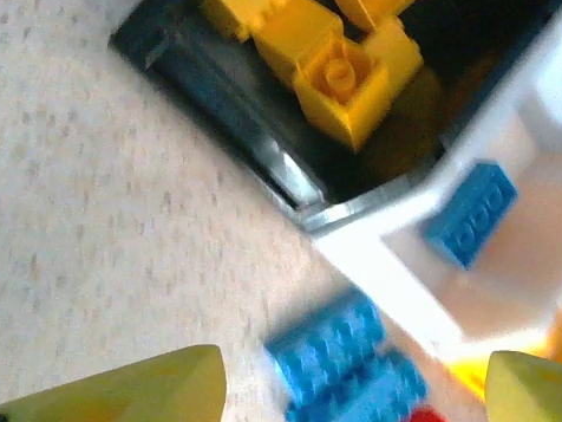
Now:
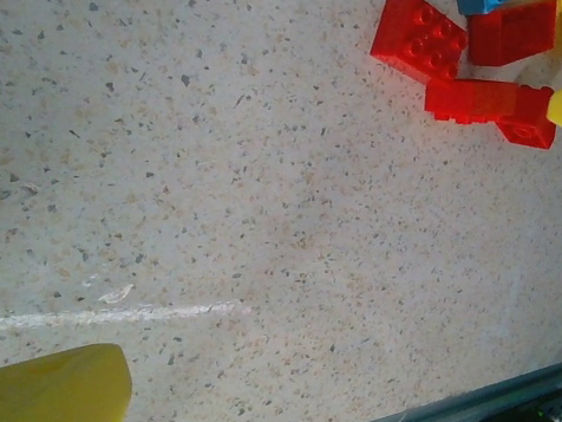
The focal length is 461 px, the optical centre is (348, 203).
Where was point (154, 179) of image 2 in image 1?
out of view
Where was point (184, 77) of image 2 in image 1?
out of view
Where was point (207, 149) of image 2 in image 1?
out of view
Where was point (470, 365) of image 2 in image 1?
out of view
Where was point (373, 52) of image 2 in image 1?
out of view
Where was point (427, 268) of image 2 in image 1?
out of view
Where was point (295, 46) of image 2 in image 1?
out of view
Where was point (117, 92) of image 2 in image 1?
out of view
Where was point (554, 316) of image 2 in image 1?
out of view
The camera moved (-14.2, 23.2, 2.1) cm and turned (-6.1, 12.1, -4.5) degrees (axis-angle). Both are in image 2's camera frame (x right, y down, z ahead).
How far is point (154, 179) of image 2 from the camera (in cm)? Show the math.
In image 1: out of view, so can't triangulate
Estimated depth ≈ 18.3 cm
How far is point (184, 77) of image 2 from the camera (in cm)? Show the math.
In image 1: out of view, so can't triangulate
Estimated depth ≈ 18.0 cm
